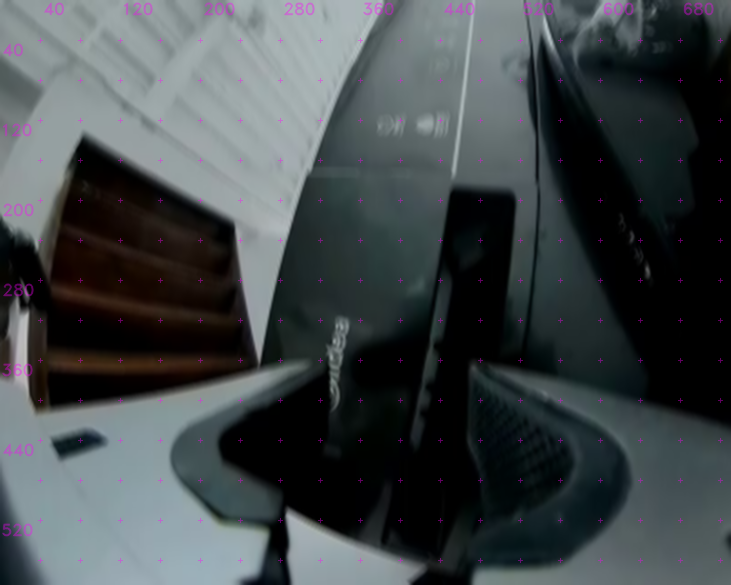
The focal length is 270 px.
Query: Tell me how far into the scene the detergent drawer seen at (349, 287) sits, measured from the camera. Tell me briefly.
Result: Somewhere near 0.11 m.
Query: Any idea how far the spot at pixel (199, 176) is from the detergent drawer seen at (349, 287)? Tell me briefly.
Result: I'd say 1.90 m.
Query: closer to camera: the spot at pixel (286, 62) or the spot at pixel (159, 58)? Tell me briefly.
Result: Looks like the spot at pixel (159, 58).
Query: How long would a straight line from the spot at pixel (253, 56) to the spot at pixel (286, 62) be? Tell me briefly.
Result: Looks like 0.45 m.
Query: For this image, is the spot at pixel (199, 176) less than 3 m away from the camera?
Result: Yes.
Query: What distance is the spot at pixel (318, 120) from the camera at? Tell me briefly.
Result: 2.76 m from the camera.
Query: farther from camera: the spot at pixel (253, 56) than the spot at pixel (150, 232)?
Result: Yes.
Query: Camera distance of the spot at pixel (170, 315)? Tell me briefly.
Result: Looks like 1.35 m.
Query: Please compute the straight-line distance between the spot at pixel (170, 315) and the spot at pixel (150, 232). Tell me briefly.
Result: approx 0.50 m
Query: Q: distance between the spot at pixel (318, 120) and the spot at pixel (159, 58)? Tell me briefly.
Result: Just about 1.93 m.
